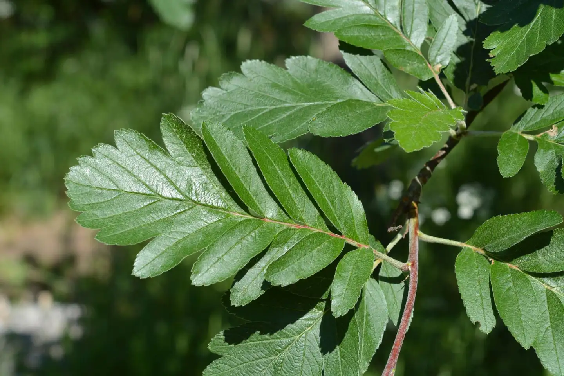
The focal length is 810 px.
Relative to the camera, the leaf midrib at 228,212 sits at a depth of 8.5 inches.
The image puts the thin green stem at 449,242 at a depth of 8.9 inches.
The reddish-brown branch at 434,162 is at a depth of 9.8 inches.
